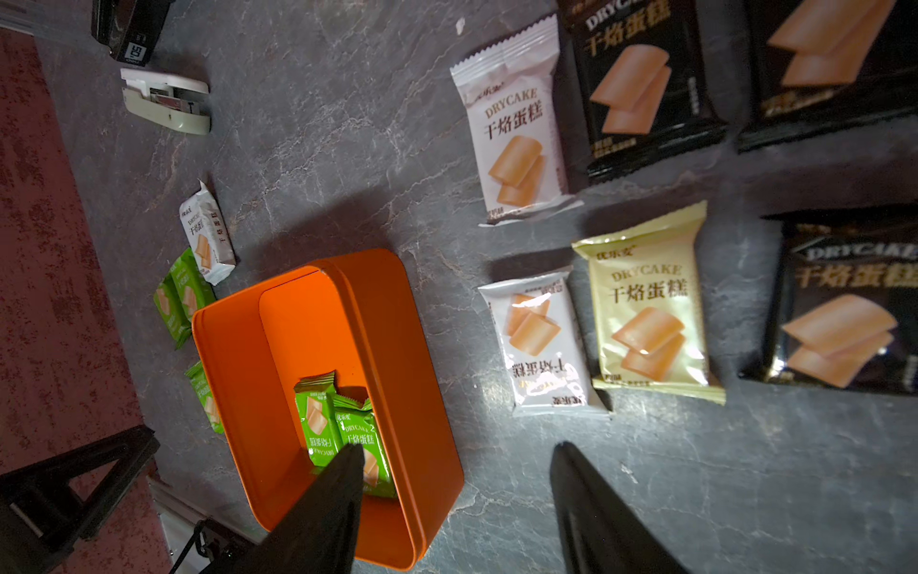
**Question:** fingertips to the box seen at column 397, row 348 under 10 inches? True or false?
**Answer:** True.

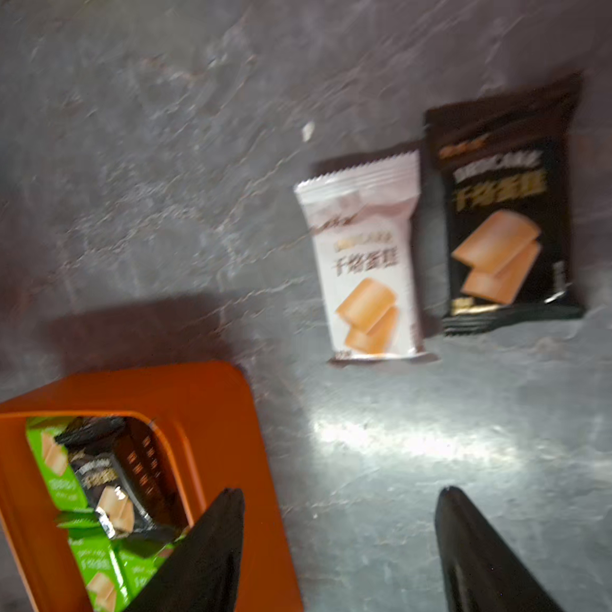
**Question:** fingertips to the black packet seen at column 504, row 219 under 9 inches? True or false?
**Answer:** True.

